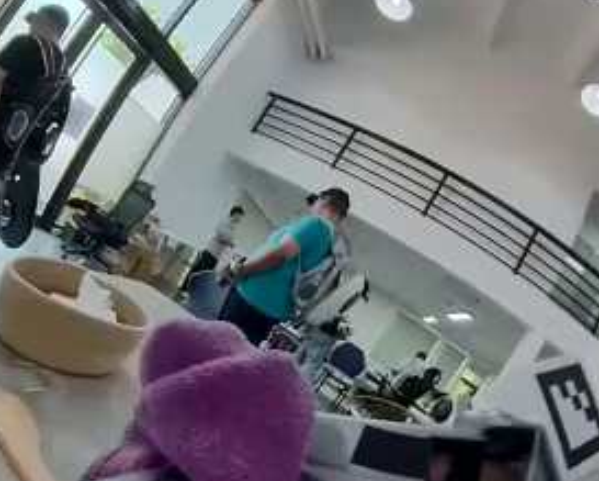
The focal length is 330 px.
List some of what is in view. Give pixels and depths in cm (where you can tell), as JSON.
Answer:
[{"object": "wooden hanger", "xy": [1, 418]}, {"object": "tan bowl", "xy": [71, 319], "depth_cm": 30.2}, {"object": "purple cloth", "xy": [227, 424]}]

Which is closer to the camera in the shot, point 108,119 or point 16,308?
point 16,308

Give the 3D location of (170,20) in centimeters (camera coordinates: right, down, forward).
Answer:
(-145.3, -279.2, 364.4)

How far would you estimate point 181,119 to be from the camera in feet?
14.377

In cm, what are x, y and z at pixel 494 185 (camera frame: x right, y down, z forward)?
(294.5, -88.7, 490.2)

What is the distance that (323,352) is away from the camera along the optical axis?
3.690 metres

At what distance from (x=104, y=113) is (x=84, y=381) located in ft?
13.139

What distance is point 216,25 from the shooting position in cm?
444.0

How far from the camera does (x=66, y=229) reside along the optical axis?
336.3cm

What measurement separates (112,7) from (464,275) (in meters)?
5.374

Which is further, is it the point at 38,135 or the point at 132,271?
the point at 132,271

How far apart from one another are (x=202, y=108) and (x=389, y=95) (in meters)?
3.010

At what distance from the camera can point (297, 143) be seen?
5496 mm

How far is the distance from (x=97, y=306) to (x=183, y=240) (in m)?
5.201

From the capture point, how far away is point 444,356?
6712 millimetres

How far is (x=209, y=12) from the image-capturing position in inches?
165.46

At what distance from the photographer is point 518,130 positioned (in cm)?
501.1
